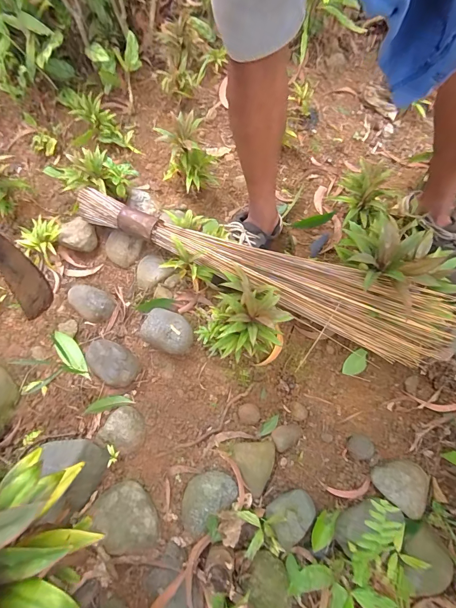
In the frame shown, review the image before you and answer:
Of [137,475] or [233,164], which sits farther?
[233,164]

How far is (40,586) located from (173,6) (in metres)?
1.369

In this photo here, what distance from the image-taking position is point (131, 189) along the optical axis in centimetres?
81.5

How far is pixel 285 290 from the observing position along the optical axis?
60.5 cm

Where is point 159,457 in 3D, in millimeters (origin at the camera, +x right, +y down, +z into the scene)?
(-123, 278, 614)

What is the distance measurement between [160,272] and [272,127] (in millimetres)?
349

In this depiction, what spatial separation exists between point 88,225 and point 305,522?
71.9 cm

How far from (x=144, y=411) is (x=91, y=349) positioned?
0.157 m

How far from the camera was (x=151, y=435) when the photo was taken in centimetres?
63.2

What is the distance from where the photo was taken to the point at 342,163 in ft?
2.820

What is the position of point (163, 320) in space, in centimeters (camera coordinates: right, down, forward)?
(-12.6, 3.2, 66.1)

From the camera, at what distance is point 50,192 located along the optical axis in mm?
889

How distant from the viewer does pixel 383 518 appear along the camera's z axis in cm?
40.1

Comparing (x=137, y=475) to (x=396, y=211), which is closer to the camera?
(x=137, y=475)

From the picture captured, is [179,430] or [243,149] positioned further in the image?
[179,430]

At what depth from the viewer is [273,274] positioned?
1.999ft

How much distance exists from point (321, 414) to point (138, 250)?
0.517 metres

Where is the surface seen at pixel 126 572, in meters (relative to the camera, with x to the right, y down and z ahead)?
(-0.151, 0.400, 0.506)

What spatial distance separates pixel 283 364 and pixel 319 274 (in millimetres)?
194

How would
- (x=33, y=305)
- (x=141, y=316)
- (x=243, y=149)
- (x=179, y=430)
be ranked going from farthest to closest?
1. (x=141, y=316)
2. (x=179, y=430)
3. (x=243, y=149)
4. (x=33, y=305)

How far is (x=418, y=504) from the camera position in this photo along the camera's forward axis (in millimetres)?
561

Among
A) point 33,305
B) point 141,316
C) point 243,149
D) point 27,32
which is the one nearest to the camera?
point 33,305

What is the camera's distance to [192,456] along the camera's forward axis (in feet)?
2.019
